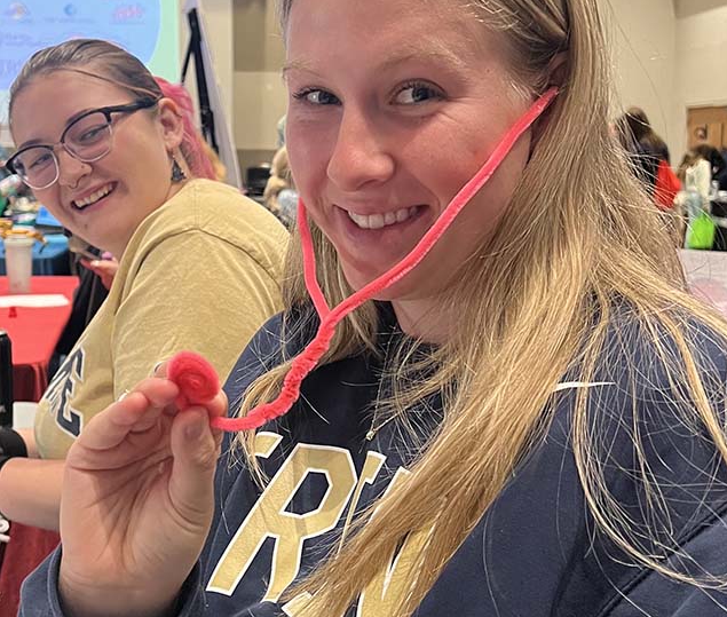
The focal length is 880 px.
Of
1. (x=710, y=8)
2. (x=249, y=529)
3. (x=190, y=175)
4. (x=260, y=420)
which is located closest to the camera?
(x=260, y=420)

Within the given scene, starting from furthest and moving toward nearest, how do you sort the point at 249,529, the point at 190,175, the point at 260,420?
the point at 190,175 > the point at 249,529 > the point at 260,420

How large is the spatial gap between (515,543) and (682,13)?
11.1 metres

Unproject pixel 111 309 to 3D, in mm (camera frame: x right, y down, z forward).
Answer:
(-394, 2, 1358)

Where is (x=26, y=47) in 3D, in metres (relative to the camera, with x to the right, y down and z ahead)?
(-2.93, -2.28, 7.47)

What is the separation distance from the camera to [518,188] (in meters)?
0.73

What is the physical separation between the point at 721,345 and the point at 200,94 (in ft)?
9.12

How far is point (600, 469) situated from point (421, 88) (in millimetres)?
313

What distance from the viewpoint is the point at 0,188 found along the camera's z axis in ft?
18.2

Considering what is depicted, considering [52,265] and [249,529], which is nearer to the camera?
[249,529]

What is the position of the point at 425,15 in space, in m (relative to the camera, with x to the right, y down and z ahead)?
(0.05, -0.23, 0.68)

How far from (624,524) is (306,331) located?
0.46 metres

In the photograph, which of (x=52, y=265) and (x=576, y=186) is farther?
(x=52, y=265)

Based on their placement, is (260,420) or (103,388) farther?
(103,388)

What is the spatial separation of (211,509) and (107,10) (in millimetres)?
7655

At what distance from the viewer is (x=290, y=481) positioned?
84 cm

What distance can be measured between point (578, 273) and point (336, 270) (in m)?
0.31

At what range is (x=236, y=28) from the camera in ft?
28.0

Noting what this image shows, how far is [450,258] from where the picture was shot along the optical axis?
0.73 metres

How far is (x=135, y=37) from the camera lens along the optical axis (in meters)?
7.60

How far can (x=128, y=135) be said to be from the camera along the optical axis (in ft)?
5.00

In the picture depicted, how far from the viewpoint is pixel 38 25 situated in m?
7.41

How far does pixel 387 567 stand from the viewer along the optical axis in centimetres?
69
